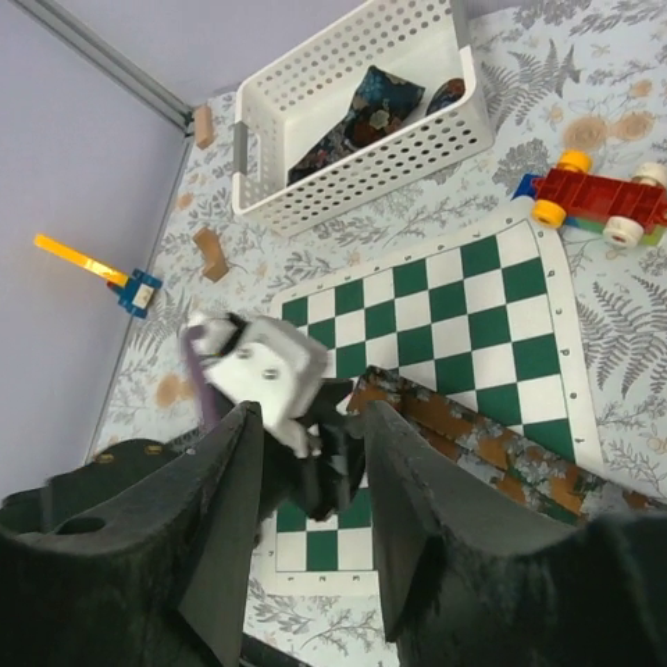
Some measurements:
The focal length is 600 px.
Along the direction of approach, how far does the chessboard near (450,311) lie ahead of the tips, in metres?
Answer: 0.306 m
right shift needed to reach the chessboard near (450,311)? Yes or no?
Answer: yes
